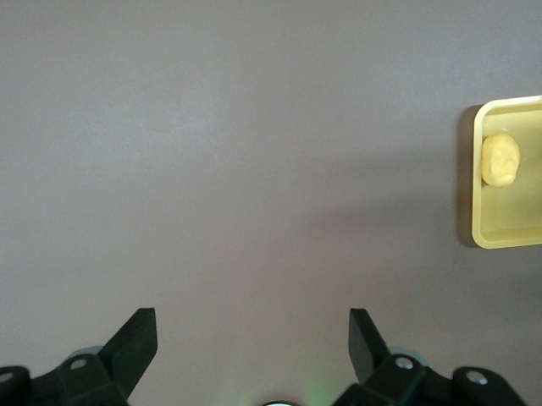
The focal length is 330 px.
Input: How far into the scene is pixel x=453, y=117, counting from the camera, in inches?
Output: 22.6 inches
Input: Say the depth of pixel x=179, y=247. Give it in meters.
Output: 0.629 meters
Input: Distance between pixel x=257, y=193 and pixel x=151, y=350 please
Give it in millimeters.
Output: 467 millimeters
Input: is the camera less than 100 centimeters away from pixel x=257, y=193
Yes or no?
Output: Yes
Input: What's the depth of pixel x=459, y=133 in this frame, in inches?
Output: 22.7 inches
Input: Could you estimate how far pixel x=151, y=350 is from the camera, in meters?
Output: 0.148 meters
